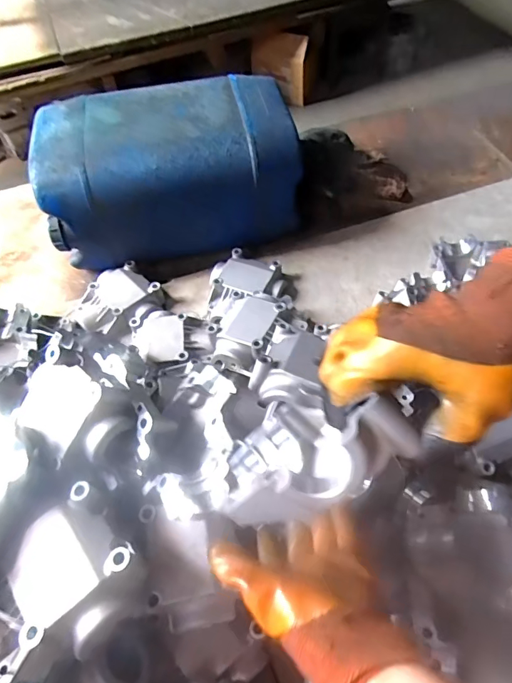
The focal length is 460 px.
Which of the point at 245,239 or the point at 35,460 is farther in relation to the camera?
the point at 245,239

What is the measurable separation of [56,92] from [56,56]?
110mm

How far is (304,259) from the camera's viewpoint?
876 millimetres

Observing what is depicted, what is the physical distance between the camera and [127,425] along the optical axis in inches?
18.03

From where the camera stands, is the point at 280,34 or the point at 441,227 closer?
the point at 441,227

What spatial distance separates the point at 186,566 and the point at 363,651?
21.3 cm

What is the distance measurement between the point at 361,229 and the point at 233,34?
3.773 ft

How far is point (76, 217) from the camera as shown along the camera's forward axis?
768mm

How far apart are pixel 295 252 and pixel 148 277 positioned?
0.282 meters

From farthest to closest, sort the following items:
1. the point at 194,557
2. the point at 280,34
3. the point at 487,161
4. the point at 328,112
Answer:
the point at 328,112
the point at 280,34
the point at 487,161
the point at 194,557

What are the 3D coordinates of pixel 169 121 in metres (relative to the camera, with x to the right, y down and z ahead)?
(-0.144, -0.368, 0.771)

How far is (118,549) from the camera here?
15.21 inches

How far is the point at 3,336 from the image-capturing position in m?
0.731

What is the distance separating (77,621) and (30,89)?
169.4 centimetres

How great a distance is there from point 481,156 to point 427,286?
0.563m

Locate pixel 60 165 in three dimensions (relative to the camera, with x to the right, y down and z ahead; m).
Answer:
(-0.311, -0.279, 0.733)

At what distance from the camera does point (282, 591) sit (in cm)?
32.5

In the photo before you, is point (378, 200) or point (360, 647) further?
point (378, 200)

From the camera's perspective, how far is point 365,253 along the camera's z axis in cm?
88.7

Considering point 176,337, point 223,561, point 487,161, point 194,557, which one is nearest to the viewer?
point 223,561

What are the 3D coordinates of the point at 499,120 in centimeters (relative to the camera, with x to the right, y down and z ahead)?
(57.4, -52.0, 108.5)

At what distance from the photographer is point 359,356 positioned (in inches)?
10.42

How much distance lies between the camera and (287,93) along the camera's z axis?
74.63 inches
